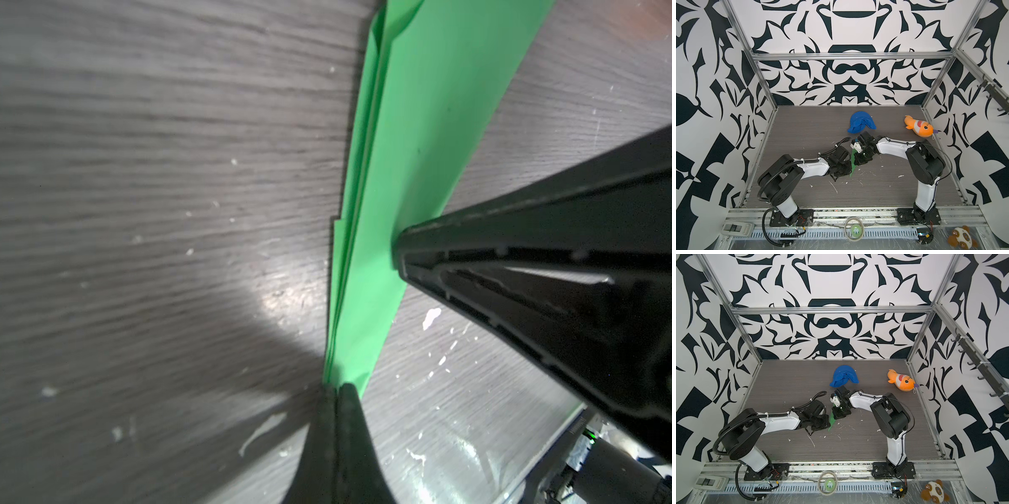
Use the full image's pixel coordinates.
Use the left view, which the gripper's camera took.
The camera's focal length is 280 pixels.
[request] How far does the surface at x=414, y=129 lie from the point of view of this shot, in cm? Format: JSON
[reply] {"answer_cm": 8.5}
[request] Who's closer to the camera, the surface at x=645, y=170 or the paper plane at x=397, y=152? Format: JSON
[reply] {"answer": "surface at x=645, y=170"}
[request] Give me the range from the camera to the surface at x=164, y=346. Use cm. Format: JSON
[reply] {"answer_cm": 6.5}
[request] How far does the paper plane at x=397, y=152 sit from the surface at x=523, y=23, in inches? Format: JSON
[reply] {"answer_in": 2.9}
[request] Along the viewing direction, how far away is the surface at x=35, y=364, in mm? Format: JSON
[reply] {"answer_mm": 54}
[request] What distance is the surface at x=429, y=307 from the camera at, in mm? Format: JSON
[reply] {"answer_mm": 119}
